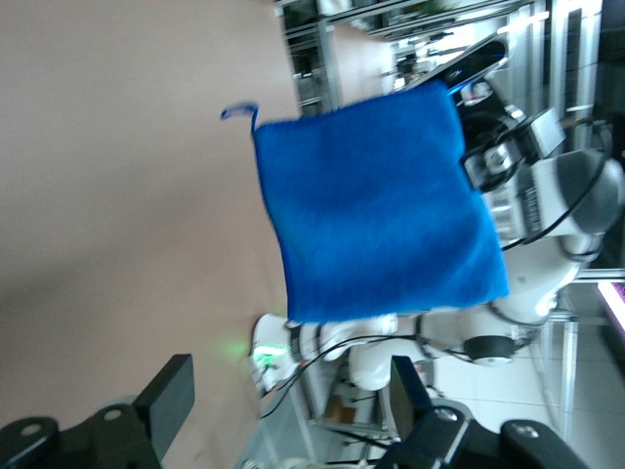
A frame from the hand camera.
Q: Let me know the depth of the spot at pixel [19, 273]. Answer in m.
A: around 0.518 meters
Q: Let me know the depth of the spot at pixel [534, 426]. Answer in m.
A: around 0.099 meters
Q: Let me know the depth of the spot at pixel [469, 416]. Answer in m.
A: around 0.113 meters
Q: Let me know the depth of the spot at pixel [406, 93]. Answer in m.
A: around 0.331 meters
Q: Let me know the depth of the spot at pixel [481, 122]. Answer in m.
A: around 0.384 meters
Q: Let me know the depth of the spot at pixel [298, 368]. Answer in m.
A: around 1.103 meters
